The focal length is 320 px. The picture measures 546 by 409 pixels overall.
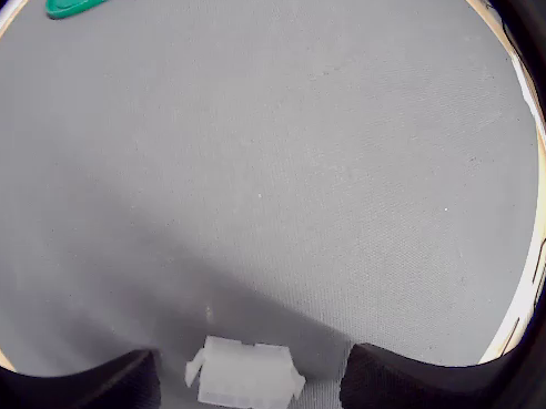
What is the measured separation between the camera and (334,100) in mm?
86

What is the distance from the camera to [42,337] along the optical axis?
0.075 meters

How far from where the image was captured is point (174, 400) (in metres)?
0.080

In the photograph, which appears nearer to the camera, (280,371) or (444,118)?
(280,371)

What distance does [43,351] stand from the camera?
0.244 feet

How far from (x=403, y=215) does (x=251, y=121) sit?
53mm

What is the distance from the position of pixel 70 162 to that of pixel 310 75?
78mm

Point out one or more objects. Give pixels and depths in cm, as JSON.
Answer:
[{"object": "white terminal", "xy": [245, 376], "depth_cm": 6.2}]

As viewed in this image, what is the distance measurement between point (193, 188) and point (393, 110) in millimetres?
65

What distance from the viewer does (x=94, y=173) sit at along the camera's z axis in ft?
0.260

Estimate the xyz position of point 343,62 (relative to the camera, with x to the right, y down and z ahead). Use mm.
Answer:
(23, -44, 86)

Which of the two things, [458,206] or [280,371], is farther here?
[458,206]

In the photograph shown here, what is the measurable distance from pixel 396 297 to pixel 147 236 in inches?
3.03

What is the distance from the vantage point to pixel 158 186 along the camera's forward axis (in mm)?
81

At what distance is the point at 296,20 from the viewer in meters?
0.085

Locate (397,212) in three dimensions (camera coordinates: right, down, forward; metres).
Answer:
(0.038, 0.003, 0.087)

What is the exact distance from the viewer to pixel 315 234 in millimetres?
84
